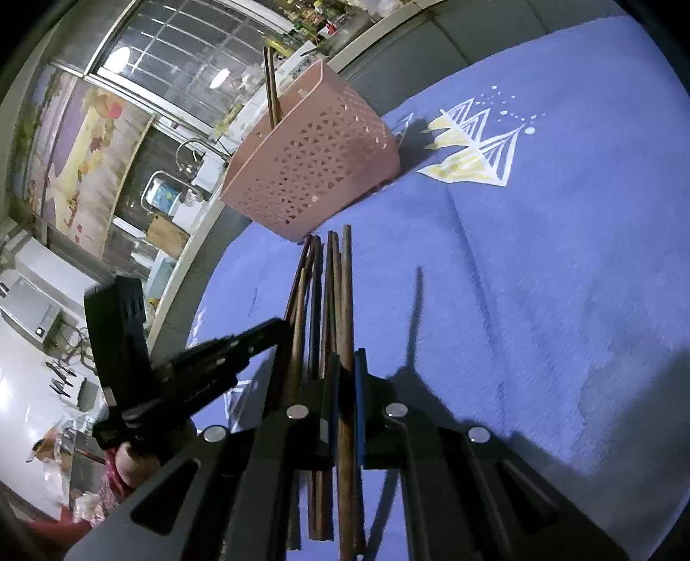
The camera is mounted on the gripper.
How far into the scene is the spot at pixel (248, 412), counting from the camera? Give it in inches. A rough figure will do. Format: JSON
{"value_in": 9}
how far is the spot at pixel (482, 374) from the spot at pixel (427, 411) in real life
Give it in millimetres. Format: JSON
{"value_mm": 31}
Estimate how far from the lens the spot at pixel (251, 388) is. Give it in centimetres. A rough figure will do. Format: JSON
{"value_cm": 24}
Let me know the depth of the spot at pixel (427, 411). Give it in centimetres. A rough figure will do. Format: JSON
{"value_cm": 11}
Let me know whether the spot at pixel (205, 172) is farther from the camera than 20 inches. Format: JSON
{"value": true}
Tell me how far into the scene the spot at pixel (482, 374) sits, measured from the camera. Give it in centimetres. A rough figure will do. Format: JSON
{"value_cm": 10}
